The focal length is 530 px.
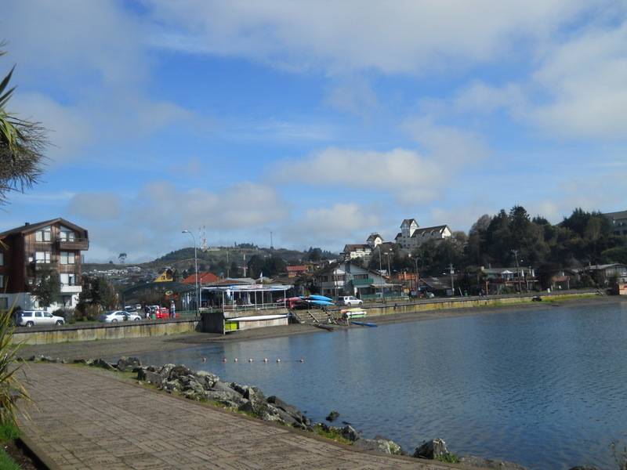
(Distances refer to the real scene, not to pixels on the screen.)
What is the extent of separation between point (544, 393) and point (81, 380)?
1914cm

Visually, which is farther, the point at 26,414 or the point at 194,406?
the point at 194,406

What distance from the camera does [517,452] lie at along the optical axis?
15422 millimetres

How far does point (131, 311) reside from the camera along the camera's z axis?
225 feet

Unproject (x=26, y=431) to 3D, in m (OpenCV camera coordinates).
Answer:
(-5.80, 3.97, 10.65)

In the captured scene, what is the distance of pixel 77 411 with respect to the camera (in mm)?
13008

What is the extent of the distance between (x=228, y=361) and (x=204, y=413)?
985 inches

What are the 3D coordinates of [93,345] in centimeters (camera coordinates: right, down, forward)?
(-1824, 920, 4372)

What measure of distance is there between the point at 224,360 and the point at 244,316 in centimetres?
2328

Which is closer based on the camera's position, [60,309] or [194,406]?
[194,406]

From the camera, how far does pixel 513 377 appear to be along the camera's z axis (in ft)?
89.9

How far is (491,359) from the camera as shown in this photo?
113ft

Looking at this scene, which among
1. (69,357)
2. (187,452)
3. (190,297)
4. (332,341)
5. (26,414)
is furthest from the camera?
(190,297)

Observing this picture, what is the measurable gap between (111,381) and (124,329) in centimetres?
3287

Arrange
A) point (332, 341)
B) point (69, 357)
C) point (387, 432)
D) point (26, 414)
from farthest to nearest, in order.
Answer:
point (332, 341)
point (69, 357)
point (387, 432)
point (26, 414)

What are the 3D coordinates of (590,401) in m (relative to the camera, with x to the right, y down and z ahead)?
(11.24, 6.76, 21.38)

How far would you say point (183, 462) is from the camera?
8734 millimetres

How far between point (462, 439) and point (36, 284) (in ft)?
171

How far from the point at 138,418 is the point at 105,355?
102 feet

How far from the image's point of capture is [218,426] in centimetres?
1150

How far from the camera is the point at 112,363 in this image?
93.4 ft

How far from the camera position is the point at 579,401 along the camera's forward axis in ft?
70.6

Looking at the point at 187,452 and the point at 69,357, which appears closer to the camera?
the point at 187,452
